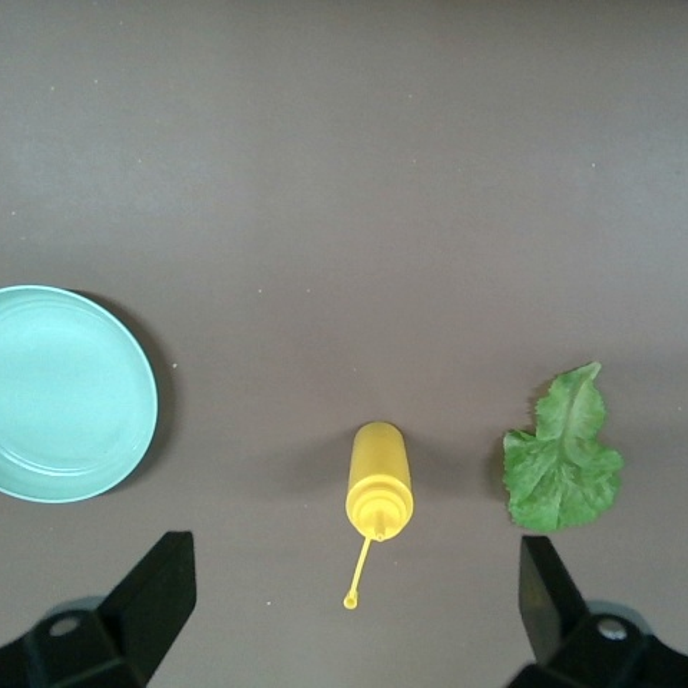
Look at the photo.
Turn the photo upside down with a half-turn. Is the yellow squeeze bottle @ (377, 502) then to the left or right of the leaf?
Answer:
right
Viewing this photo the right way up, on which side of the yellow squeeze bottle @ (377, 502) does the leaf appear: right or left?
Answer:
right
